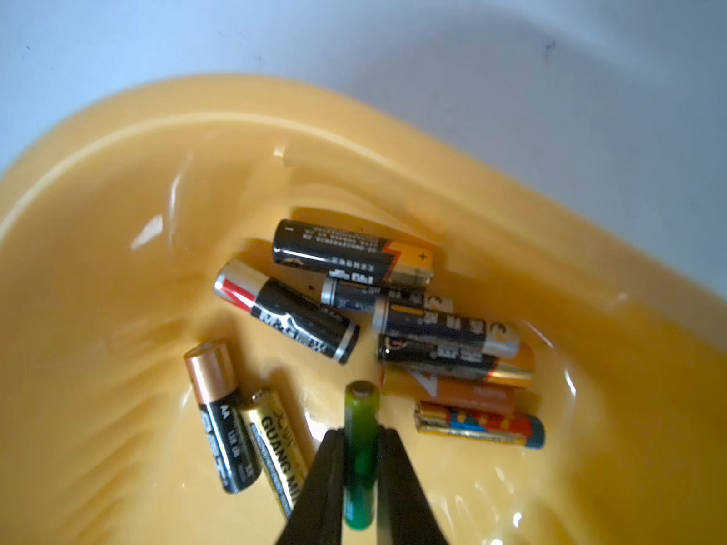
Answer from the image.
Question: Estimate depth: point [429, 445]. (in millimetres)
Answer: 113 mm

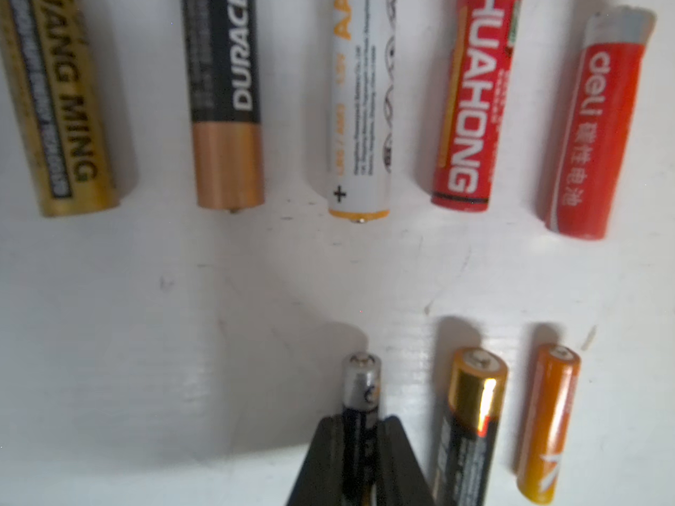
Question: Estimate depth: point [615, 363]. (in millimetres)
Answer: 103 mm

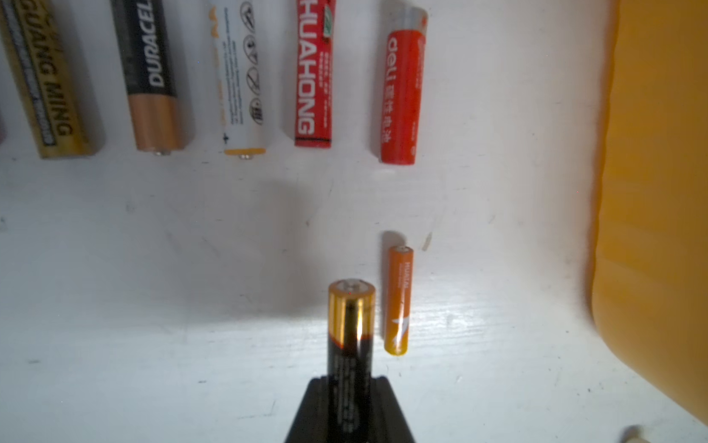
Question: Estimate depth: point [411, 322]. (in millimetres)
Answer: 127 mm

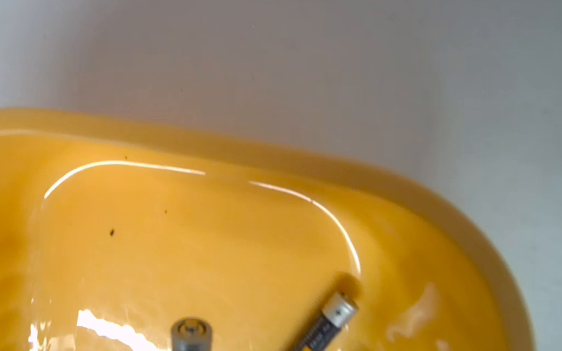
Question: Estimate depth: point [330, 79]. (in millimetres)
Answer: 142 mm

